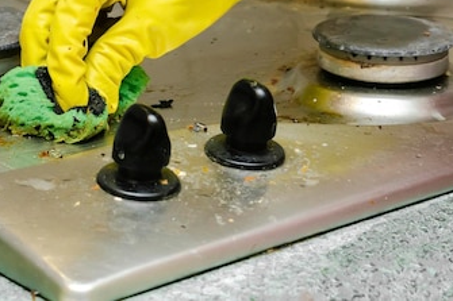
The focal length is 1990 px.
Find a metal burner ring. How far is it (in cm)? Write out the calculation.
Position in the image: (383, 68)
Endpoints: (318, 64), (446, 69)
Size in the image = √((446 - 318)² + (69 - 64)²) = 128 px
True size ≈ 7.7 cm
Distance from the camera = focal length · true size / size in the image = 1990 · 7.7 / 128 = 119.7 cm
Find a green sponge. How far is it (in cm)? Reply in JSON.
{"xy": [43, 111], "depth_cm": 109.6}
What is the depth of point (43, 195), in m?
1.001
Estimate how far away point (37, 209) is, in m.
0.985
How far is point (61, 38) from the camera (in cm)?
110.3
